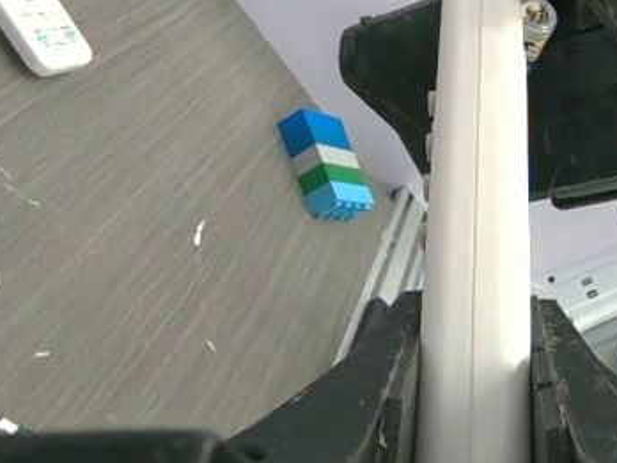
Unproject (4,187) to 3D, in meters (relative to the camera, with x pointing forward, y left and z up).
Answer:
(0.490, 0.170, 0.026)

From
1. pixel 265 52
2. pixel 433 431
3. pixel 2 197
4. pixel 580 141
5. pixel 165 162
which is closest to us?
pixel 433 431

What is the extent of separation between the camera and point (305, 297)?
0.662 meters

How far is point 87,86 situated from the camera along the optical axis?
58.5 centimetres

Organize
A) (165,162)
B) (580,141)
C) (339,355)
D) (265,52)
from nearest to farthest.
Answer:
(580,141) → (165,162) → (339,355) → (265,52)

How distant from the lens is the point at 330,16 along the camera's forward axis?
80.4cm

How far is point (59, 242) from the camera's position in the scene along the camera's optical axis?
0.501 meters

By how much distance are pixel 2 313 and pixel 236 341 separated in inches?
6.57

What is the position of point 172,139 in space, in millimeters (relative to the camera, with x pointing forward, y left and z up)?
(628, 100, 72)

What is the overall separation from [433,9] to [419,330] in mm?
102

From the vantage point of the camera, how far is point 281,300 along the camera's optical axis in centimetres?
63.4

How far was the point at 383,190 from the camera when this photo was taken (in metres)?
0.877

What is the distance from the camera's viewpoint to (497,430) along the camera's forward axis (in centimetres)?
10.0

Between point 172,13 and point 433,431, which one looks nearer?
point 433,431

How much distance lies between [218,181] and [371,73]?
47.7cm

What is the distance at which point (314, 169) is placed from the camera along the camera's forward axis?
728mm

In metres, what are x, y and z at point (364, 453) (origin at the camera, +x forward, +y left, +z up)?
(0.078, -0.006, -0.022)

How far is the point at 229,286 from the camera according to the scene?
23.47 inches

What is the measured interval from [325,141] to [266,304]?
0.192m

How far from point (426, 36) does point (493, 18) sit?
0.162 feet

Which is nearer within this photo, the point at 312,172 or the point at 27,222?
the point at 27,222

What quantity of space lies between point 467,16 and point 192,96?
21.66 inches

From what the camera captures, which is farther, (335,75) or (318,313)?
(335,75)
